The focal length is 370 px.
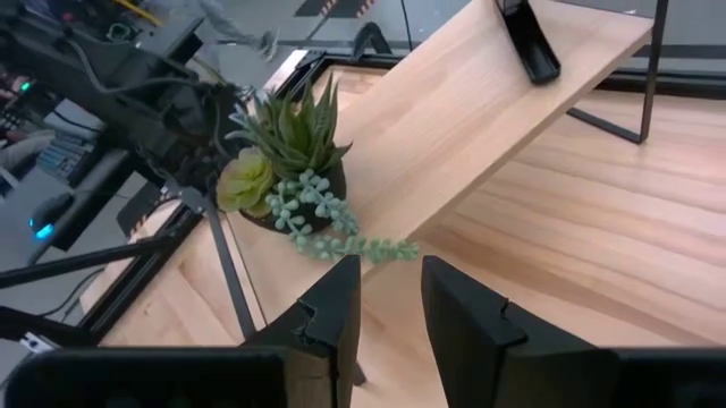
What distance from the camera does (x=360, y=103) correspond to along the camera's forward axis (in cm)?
42.6

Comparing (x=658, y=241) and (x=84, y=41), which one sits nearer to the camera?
(x=658, y=241)

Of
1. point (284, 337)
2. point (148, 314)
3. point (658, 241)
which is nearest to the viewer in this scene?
point (284, 337)

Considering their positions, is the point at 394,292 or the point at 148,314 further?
the point at 148,314

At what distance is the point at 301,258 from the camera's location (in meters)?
0.337

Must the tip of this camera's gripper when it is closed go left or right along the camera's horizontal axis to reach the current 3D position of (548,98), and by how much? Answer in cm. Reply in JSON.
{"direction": "right", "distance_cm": 14.6}

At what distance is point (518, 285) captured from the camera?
38.1 centimetres

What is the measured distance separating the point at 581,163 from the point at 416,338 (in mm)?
275

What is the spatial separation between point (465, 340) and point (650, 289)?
34.8 cm

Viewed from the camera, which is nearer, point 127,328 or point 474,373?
point 474,373

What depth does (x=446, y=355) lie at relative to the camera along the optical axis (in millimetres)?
85

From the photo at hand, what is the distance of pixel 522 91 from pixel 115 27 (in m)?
1.494

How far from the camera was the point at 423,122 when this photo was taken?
1.176ft

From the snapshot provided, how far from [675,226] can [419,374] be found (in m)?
0.284

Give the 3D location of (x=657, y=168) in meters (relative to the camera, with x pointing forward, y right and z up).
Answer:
(0.381, 0.310, 0.041)

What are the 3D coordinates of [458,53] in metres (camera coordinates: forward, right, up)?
(0.390, 0.104, 0.164)

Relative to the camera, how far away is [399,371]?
38.9 cm

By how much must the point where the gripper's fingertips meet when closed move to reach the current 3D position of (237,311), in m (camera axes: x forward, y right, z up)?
(0.183, -0.108, -0.064)

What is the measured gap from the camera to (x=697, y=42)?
0.421 m

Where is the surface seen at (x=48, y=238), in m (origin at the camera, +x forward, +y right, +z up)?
(0.897, -0.767, -0.076)

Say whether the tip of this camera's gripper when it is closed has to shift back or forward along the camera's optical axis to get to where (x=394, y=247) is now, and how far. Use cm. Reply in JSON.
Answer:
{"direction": "forward", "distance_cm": 18.2}

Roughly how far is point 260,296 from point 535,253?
28.6 centimetres

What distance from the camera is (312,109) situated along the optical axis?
10.91 inches

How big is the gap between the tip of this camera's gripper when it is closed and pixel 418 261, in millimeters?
355

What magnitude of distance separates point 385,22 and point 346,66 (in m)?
2.240

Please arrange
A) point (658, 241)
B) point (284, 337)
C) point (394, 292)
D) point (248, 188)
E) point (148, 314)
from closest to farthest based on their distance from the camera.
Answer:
1. point (284, 337)
2. point (248, 188)
3. point (658, 241)
4. point (394, 292)
5. point (148, 314)

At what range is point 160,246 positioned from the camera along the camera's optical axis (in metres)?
0.705
